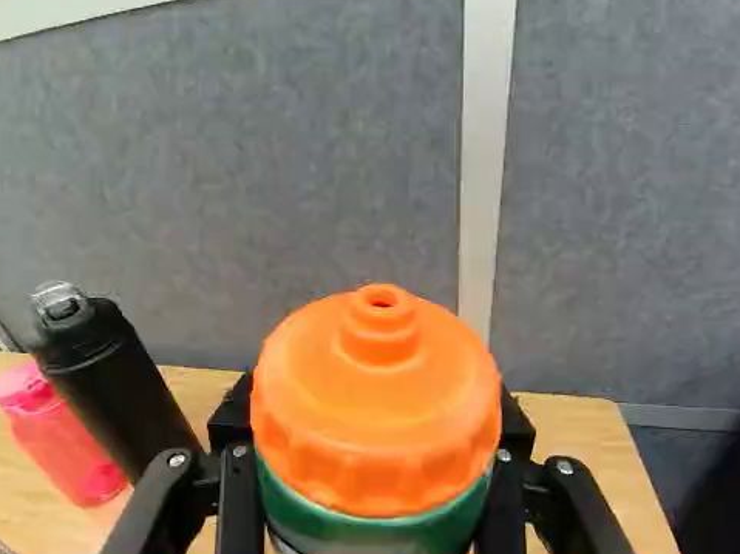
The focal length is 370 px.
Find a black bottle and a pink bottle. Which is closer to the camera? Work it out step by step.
Black bottle: at (108, 380), depth ≈ 30.8 cm
Pink bottle: at (61, 432), depth ≈ 35.3 cm
Compare the depths: 30.8 < 35.3
Closer to the camera: black bottle
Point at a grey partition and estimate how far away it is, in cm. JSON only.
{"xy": [218, 142], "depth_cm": 41.5}
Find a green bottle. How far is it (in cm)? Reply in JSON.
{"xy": [376, 418], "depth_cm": 8.2}
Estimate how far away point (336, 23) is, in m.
0.333
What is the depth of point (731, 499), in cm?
47.9
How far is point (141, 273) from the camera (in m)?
0.541
